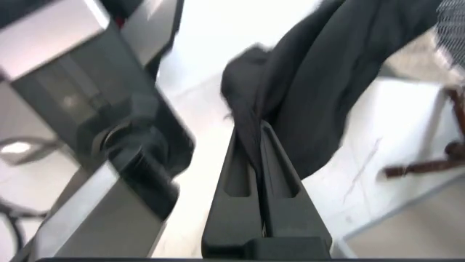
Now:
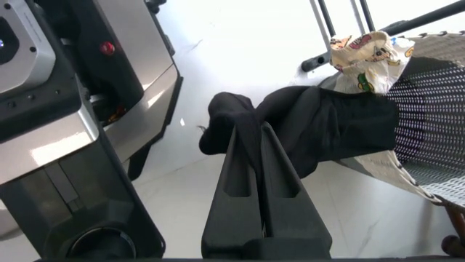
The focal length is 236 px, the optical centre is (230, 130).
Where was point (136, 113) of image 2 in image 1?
[140, 19]
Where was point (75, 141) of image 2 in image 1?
[86, 28]
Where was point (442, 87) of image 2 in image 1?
out of view
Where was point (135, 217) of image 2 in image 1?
[161, 113]
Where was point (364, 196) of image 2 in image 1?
[375, 109]
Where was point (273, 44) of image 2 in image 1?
out of view
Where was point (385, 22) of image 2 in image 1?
out of view
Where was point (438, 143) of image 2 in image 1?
[464, 41]
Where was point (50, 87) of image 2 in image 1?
out of view
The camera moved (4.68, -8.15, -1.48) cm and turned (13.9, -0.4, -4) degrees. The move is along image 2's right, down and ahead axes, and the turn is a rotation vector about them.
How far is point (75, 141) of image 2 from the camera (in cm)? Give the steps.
In image 1: (86, 28)
Lens distortion: small
Without the rotation = (86, 28) rotated by (-13.9, 0.4, 4) degrees = (104, 82)
Disparity in y = 82 − 141 = -59 px
Pixels from centre = 82 − 130 = -48 px
Depth = (focal length × move down − pixels from centre × move ahead) ÷ disparity = (236 × (-8.15) − (-48) × (-1.48)) ÷ (-59) = (-1923.4 − 71.04) ÷ (-59) = -1994.44 ÷ (-59) = 33.8 cm
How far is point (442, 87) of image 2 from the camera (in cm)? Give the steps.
In image 1: out of view, so can't triangulate
Estimated depth ≈ 64.7 cm
